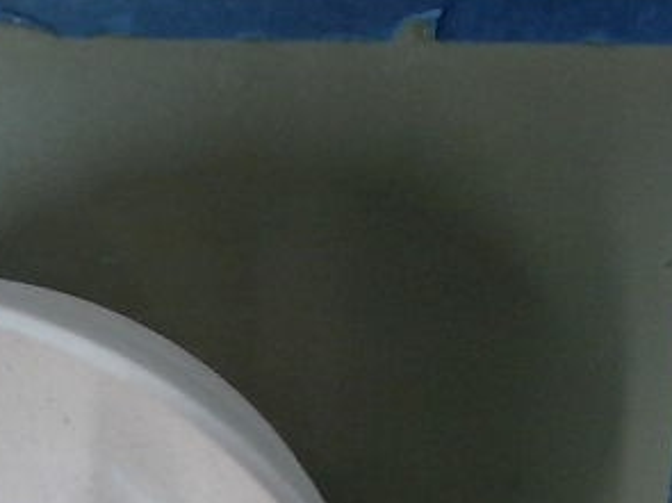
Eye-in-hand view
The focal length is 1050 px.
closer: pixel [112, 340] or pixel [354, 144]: Pixel [112, 340]
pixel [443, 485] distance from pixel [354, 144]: 70 mm
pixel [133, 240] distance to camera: 200 mm
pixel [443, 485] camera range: 208 mm
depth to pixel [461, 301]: 200 mm
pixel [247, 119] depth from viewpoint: 194 mm
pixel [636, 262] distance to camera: 197 mm
